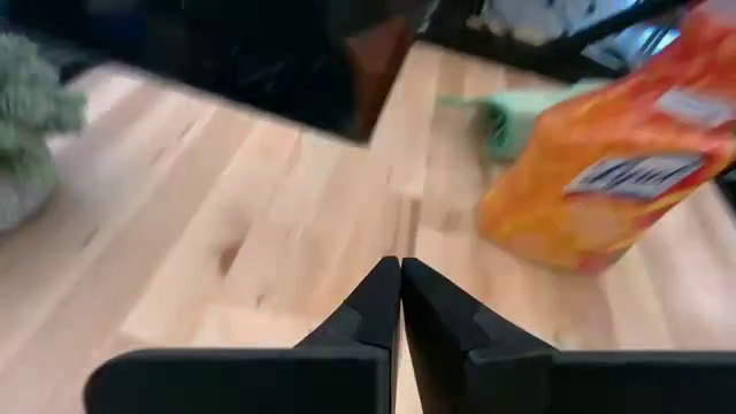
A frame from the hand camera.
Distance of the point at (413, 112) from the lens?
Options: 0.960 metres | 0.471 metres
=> 0.471 metres
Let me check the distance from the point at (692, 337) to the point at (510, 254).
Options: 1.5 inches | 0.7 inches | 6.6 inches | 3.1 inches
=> 6.6 inches
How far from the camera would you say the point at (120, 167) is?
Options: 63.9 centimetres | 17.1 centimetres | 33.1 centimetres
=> 33.1 centimetres
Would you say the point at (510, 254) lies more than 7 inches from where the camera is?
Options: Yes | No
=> Yes
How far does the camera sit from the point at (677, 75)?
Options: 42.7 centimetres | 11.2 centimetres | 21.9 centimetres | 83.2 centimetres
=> 21.9 centimetres
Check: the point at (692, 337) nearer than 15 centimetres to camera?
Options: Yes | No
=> No
